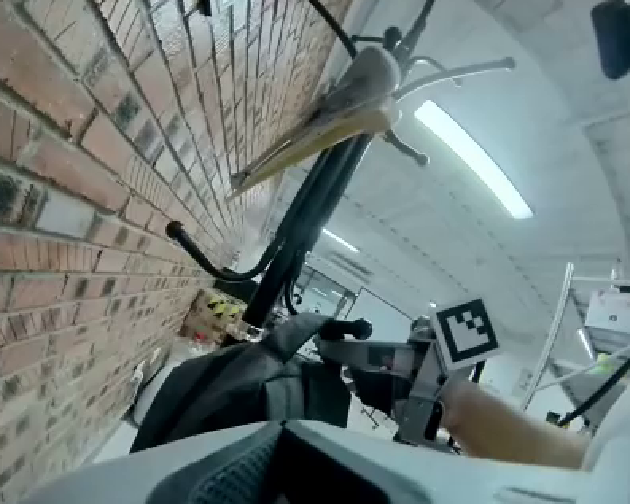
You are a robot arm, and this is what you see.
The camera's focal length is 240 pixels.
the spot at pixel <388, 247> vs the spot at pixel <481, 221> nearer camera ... the spot at pixel <481, 221>
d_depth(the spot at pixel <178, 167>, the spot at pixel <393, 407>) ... 30.5 cm
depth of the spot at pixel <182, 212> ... 68.3 cm
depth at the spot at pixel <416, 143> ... 228.6 cm
